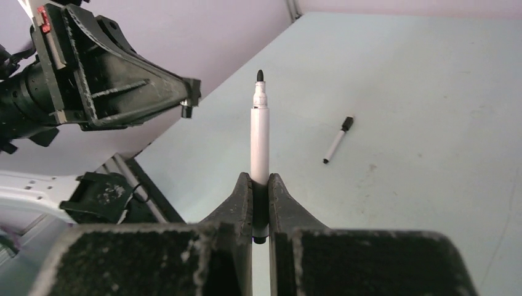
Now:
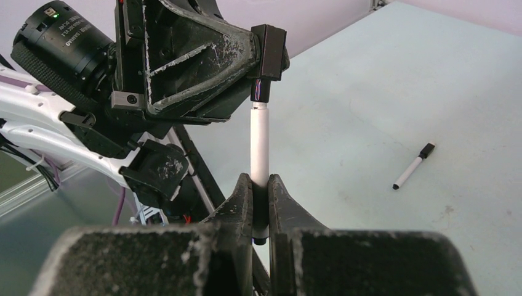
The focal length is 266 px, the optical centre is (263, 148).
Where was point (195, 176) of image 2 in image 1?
[149, 201]
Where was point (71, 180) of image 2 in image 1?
[31, 243]
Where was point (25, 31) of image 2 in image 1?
moved
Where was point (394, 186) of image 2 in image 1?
[324, 161]
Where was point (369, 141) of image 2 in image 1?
[299, 129]
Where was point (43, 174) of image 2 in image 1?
[3, 243]
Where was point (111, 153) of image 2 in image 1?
moved
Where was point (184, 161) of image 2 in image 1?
[126, 185]
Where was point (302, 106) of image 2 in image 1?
[239, 116]
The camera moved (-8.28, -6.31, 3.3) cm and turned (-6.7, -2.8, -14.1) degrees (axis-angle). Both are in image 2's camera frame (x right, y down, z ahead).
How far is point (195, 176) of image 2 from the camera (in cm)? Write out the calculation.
Match in image 1: (149, 201)
Lens distortion: small
With the camera's turn undone = (149, 201) rotated by (6.7, 2.8, 14.1) degrees = (160, 142)
Shift in x = 160 − 195 = -35 px
Pixels from centre = 160 − 263 = -103 px
Depth = (focal length × move right − pixels from centre × move ahead) / shift = (266 × (-8.28) − (-103) × 3.3) / (-35) = (-2202.48 − (-339.9)) / (-35) = -1862.58 / (-35) = 53.2 cm
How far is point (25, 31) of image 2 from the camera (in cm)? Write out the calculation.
Match in image 1: it moved, so can't triangulate
Depth ≈ 19.4 cm
